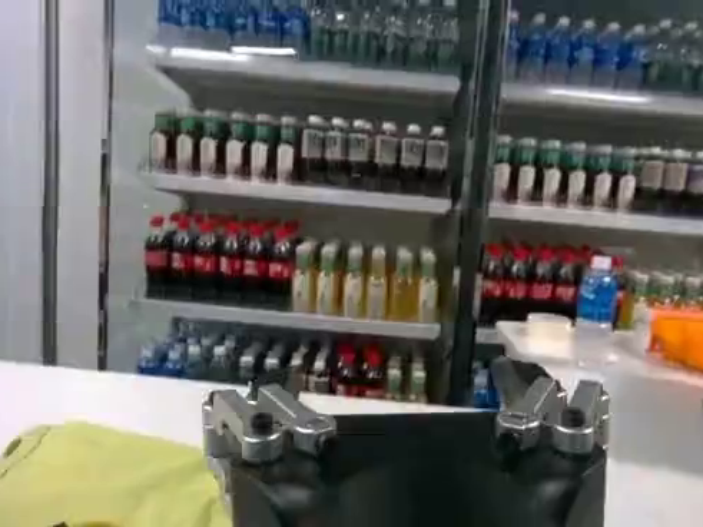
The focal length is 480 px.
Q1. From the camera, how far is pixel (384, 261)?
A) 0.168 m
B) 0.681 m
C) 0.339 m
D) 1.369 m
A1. D

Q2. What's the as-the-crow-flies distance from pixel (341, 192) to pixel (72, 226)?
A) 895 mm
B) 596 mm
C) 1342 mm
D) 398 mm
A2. C

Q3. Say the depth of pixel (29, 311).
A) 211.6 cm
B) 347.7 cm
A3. A

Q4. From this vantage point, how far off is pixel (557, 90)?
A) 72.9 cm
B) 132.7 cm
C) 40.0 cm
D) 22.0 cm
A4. B

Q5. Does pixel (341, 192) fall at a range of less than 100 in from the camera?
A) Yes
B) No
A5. A

